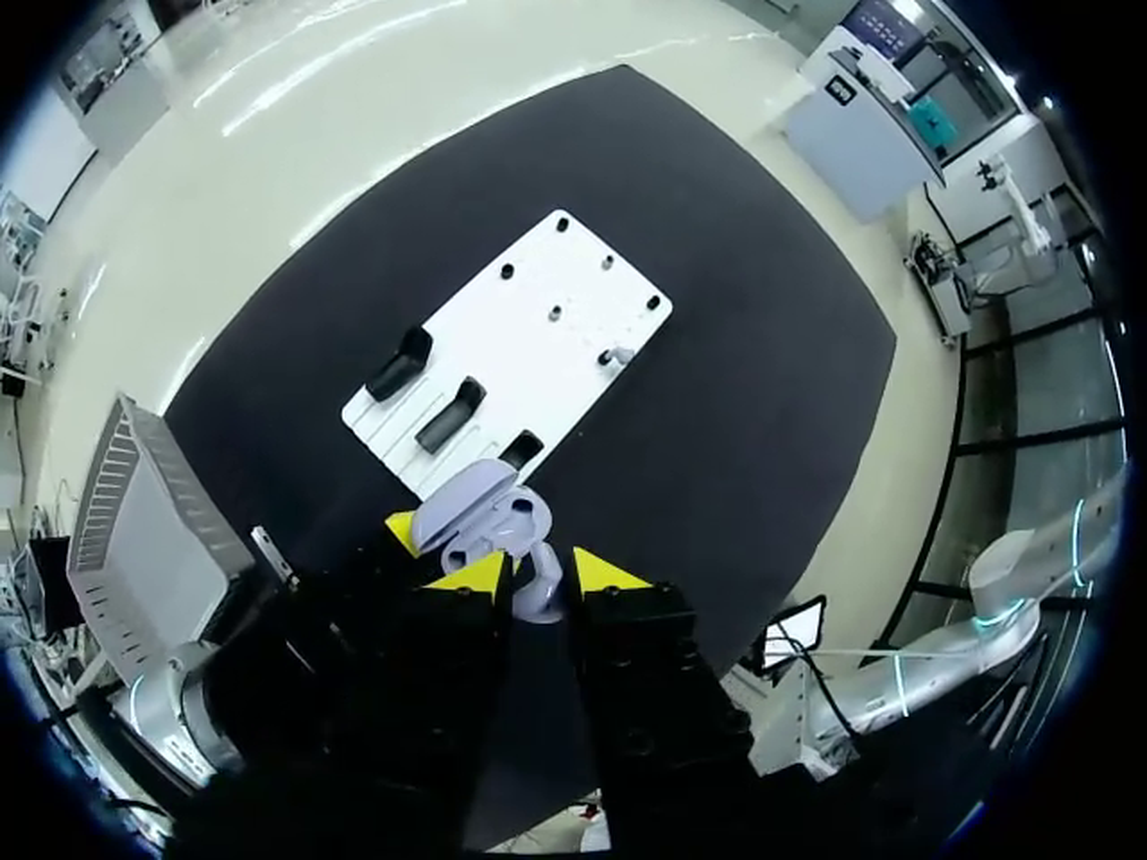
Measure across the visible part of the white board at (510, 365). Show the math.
Actual span ~ 15.8 cm
Endpoints: (450, 301), (570, 429)
Span in the image = sqrt((570 - 450)**2 + (429 - 301)**2) = 175 px
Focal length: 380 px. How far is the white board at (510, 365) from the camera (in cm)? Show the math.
Distance from the camera = focal length * actual span / span in the image = 380 * 15.8 / 175 = 34.3 cm
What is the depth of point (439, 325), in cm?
32.0
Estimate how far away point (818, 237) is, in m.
0.434
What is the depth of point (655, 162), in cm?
39.6
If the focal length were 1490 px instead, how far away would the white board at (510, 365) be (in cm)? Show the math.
Distance from the camera = focal length * actual span / span in the image = 1490 * 15.8 / 175 = 134.5 cm
